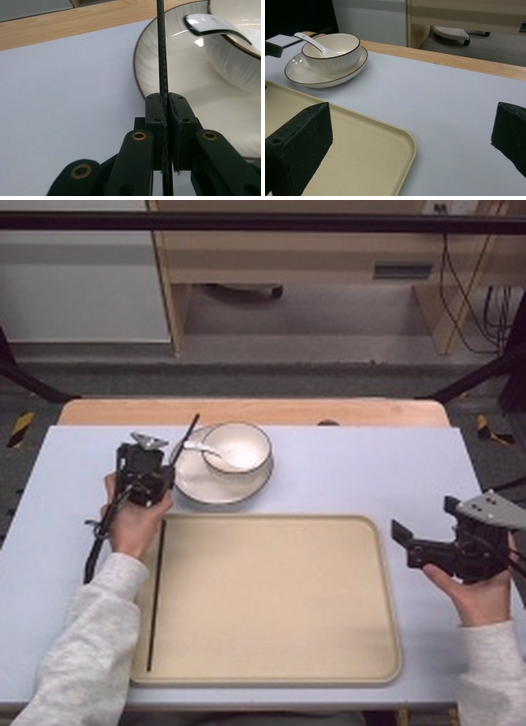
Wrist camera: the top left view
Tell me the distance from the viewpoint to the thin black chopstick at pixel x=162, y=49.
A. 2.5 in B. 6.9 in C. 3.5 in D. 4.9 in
D
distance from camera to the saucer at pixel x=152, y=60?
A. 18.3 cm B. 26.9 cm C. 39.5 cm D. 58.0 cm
A
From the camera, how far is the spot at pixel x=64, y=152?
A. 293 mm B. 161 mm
B
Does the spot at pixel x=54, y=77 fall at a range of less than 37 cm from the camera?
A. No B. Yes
B
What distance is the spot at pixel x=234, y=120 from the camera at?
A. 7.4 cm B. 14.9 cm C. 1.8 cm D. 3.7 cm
B
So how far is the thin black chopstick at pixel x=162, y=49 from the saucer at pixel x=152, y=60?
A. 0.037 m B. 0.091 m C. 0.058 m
C
